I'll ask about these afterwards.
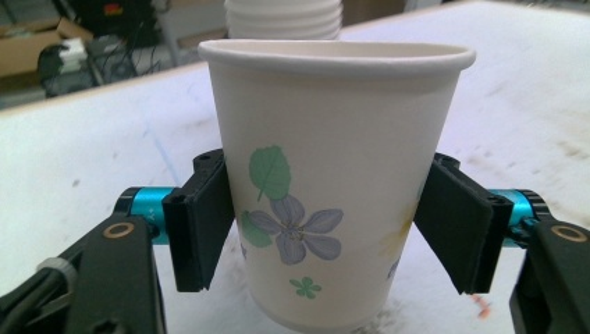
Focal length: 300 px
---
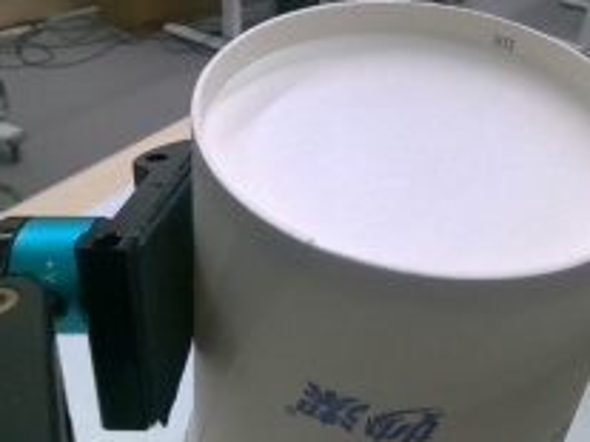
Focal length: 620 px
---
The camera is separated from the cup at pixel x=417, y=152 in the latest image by 8.3 cm.
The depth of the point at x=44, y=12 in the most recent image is 272.0 cm.
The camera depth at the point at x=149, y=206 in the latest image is 8.6 cm.
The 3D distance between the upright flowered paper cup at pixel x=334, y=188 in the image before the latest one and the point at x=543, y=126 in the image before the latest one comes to 26.7 cm.
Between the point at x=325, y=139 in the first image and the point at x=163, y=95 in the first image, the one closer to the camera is the point at x=325, y=139 in the first image.
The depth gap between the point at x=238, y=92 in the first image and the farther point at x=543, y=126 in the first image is 18.0 cm.
